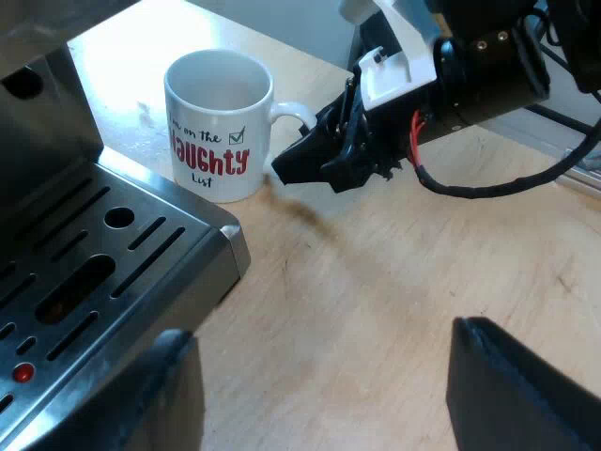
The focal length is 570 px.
1. Find the espresso machine and give the pixel. Answer 'NOT_FOUND' if you can't see it.
[38, 113]
2. Calculate the distance from the table seen at [403, 282] to the point at [254, 385]. [cm] Round it. Don't use digits. Answer 'NOT_FOUND' if you can't see it.
fourteen centimetres
3. Let me know whether the mug is farther from the camera than 18 centimetres. Reply YES or NO. Answer 'NOT_FOUND' if you can't see it.
YES
